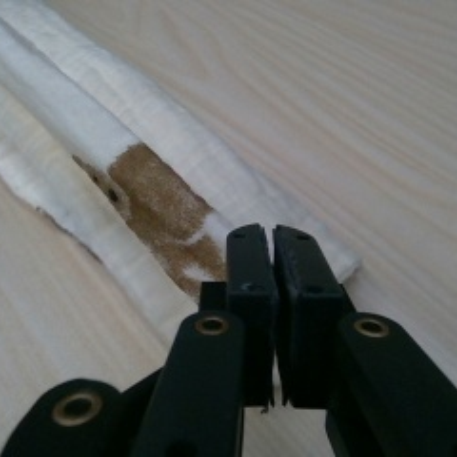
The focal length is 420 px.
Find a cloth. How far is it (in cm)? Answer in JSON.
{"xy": [96, 147], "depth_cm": 16.5}
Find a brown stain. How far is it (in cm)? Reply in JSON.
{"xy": [160, 206], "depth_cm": 14.3}
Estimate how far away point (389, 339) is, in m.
0.065
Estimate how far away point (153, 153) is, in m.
0.161
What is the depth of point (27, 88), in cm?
19.3
